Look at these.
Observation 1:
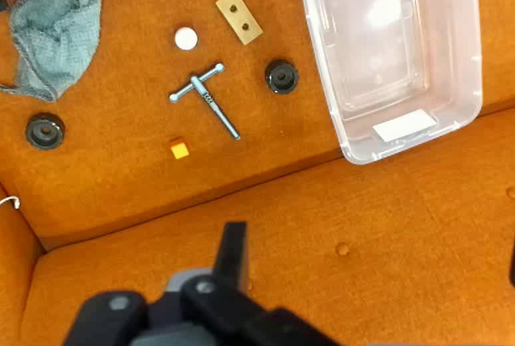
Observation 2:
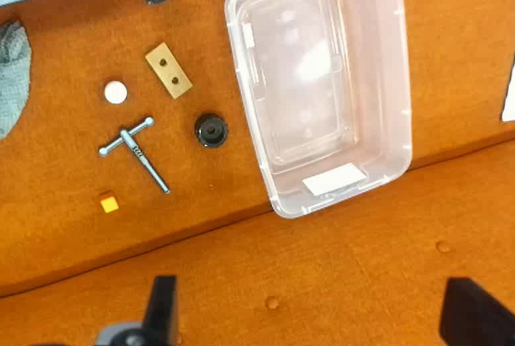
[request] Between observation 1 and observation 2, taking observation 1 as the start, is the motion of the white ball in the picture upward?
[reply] No
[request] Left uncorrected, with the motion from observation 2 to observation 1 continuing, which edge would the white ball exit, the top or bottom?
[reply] Top
